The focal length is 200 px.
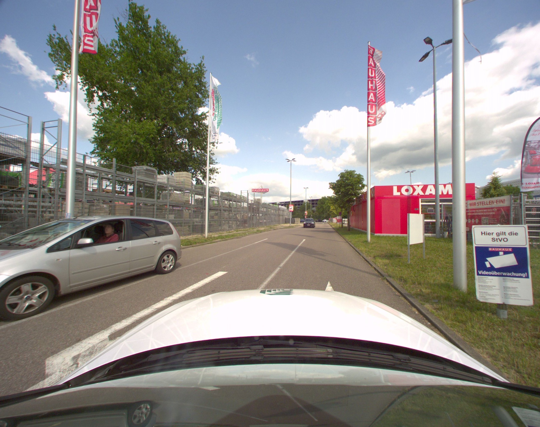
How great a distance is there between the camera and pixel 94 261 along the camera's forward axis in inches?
155

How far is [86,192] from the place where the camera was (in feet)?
30.5

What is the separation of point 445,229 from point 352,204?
35.7 feet

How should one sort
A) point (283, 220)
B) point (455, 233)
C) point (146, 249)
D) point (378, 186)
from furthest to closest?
1. point (283, 220)
2. point (378, 186)
3. point (455, 233)
4. point (146, 249)

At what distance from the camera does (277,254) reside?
8756 millimetres

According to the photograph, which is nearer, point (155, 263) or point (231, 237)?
point (155, 263)

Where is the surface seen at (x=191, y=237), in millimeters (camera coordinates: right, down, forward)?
(-5669, 1751, 13979)

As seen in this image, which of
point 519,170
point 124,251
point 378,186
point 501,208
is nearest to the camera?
point 124,251

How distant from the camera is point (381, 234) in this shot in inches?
570

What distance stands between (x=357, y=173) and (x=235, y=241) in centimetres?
1505

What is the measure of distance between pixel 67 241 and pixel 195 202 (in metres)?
13.4

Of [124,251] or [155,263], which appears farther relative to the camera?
[155,263]

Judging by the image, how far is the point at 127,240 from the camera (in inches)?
189

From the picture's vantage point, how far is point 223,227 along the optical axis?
21.5 metres

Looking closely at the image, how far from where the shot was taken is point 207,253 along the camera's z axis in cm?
902

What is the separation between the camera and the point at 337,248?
34.1 feet

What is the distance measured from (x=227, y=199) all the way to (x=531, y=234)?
21137 mm

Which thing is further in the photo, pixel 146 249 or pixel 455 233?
pixel 455 233

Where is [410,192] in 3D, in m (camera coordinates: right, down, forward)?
(9.56, -1.37, 14.17)

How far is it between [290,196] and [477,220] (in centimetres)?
2813

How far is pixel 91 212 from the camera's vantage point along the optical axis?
9494 mm

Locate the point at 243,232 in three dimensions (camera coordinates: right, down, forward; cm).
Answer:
(-319, 209, 2131)

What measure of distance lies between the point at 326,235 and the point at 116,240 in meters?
16.6
